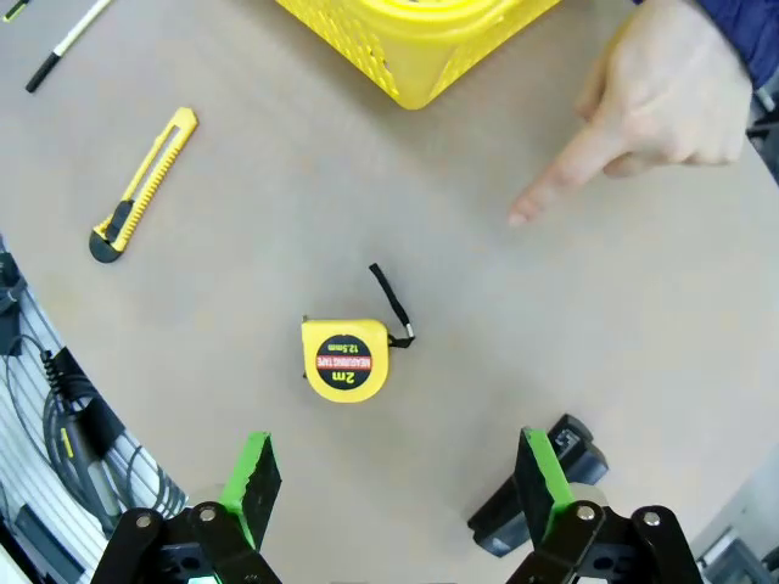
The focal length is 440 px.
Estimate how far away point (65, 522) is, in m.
0.50
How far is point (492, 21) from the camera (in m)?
0.12
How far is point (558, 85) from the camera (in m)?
0.30
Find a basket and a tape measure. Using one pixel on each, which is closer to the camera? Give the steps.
Basket: at (387, 35), depth ≈ 13.1 cm
Tape measure: at (345, 352), depth ≈ 29.7 cm
Comparison: 13.1 < 29.7
Closer: basket
